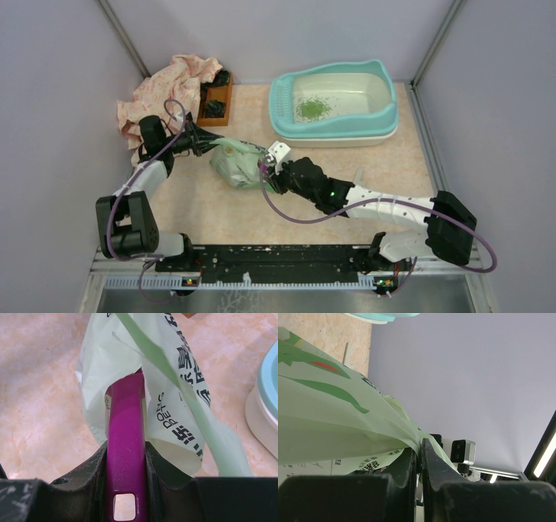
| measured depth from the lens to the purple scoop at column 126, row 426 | 12.3 cm |
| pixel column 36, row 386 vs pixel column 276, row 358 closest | pixel column 276, row 358 |
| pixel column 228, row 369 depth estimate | 38.0 cm |
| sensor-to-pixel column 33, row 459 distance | 31.1 cm |
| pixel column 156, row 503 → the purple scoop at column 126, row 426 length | 6.0 cm |
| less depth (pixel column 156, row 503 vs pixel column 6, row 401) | pixel column 156, row 503 |
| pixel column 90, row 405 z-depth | 13.3 cm |
